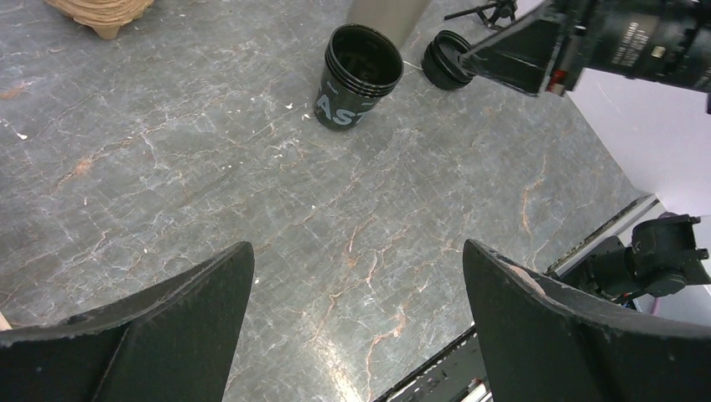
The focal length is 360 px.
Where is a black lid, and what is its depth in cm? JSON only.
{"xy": [445, 73], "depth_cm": 56.5}
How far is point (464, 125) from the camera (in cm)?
58.6
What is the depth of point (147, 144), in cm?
37.8
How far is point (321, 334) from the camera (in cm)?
37.0
